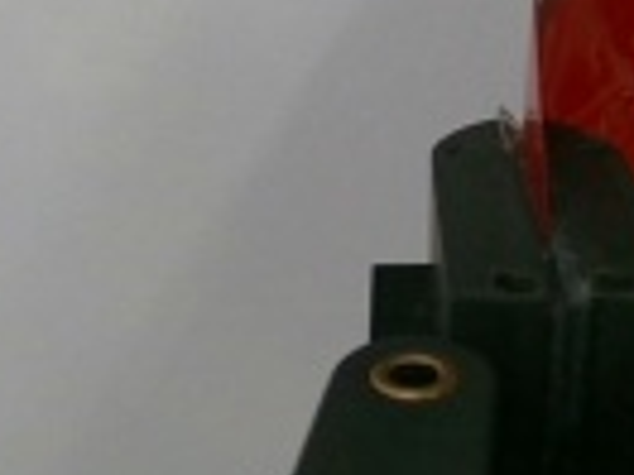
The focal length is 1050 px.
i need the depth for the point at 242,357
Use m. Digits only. 0.275
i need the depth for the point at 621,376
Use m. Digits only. 0.081
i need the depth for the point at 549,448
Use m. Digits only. 0.084
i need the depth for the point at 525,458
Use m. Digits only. 0.084
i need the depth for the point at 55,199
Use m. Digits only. 0.320
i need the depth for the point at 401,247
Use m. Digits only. 0.280
